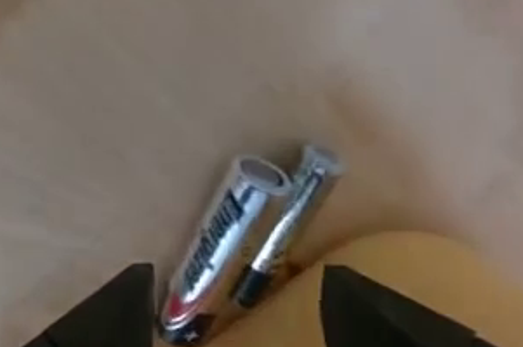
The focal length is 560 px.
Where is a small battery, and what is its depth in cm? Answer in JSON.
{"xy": [245, 205], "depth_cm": 11.7}
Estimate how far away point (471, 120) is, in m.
0.13
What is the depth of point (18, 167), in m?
0.11
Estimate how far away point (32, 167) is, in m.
0.11
